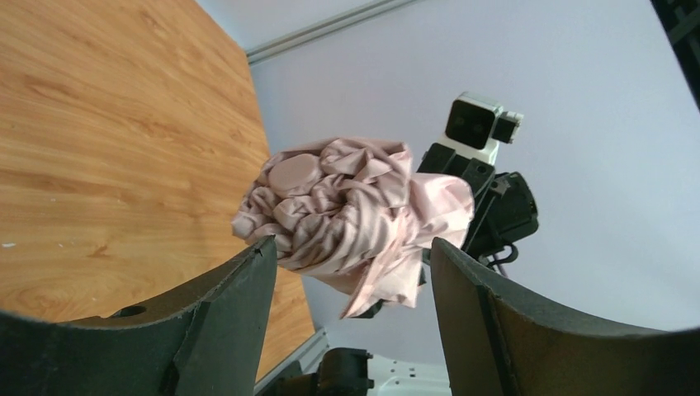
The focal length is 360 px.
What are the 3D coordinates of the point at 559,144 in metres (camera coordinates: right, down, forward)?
(0.456, -0.128, 0.797)

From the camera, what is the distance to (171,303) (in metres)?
0.079

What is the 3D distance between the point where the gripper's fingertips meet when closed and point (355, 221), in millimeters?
10

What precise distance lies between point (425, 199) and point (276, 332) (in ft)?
1.673

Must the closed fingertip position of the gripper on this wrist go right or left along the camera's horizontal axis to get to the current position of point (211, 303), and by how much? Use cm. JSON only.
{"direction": "left", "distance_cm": 3.2}

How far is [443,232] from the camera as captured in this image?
21.1 centimetres

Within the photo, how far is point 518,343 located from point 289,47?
995mm

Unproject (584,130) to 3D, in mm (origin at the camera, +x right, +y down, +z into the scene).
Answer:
(510, -158, 789)

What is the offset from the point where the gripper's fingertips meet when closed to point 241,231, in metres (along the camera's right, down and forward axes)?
(-0.050, -0.004, 0.010)

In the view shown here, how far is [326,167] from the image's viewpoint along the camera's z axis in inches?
6.15

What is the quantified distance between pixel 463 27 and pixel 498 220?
2.204 ft

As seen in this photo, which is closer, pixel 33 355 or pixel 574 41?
pixel 33 355

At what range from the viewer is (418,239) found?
0.210 m

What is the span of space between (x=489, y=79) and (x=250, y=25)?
1.914 feet

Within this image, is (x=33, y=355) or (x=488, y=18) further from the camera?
(x=488, y=18)

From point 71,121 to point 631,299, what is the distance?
98.5 centimetres

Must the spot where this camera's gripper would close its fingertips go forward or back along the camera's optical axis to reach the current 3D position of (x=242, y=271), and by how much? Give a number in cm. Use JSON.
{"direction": "back", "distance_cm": 4.6}

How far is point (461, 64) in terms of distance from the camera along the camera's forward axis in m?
0.857

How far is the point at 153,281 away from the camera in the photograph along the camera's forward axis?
15.17 inches

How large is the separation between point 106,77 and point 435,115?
66.0 centimetres

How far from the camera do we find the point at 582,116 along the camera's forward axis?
79.3cm

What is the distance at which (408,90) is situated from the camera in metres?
0.876

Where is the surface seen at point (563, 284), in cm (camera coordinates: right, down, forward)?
(44.9, 17.9, 76.7)

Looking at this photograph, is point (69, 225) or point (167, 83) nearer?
point (69, 225)

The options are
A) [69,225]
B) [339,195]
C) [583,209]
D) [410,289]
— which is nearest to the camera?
[339,195]

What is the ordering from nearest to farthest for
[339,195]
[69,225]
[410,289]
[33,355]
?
1. [33,355]
2. [339,195]
3. [410,289]
4. [69,225]

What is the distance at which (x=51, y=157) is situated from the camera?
0.313 meters
